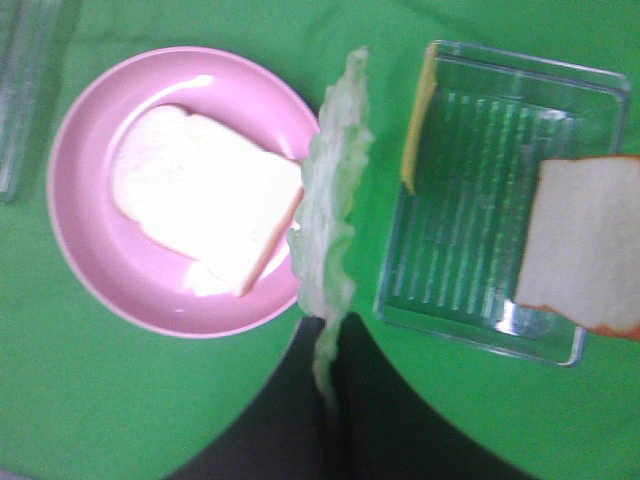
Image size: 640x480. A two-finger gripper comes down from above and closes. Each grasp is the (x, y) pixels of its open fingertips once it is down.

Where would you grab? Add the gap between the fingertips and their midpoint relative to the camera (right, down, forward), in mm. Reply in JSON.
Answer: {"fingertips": [[562, 107], [585, 64]], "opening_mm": 35, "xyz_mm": [183, -97, 363]}

